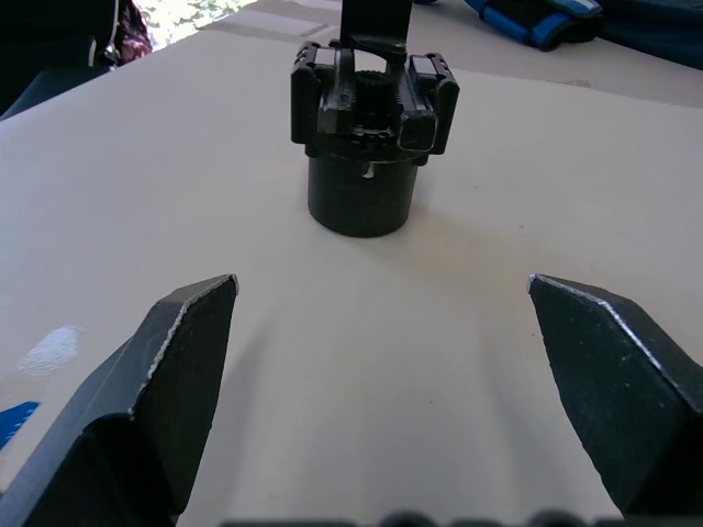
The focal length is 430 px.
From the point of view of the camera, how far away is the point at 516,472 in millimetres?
111

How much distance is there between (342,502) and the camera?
0.107 m

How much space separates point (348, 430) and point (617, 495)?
2.71 inches

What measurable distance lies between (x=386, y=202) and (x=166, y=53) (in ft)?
1.009

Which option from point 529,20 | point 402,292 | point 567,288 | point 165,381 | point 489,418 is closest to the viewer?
point 165,381

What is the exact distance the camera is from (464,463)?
11.4 centimetres

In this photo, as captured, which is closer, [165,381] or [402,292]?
[165,381]

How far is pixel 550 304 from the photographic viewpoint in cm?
9.3

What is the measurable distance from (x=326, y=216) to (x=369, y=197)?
23 millimetres

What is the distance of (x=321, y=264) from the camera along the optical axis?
6.92 inches

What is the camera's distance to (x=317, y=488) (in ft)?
0.359

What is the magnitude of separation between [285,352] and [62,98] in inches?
10.21

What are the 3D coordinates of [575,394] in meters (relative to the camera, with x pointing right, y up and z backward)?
(0.043, -0.026, -0.083)

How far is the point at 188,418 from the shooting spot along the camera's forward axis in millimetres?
72

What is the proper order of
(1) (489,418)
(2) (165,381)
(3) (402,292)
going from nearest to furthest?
(2) (165,381) < (1) (489,418) < (3) (402,292)

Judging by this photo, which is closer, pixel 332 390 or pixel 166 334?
pixel 166 334

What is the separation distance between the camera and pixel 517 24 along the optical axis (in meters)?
0.475

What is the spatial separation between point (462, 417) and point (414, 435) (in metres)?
0.015

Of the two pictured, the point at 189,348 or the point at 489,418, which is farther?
the point at 489,418

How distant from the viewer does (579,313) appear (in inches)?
3.21

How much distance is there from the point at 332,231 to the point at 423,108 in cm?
6.9

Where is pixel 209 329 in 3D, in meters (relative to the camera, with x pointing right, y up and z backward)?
(-0.028, -0.013, -0.083)

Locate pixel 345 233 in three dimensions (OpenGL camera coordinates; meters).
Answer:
(-0.003, 0.012, -0.196)
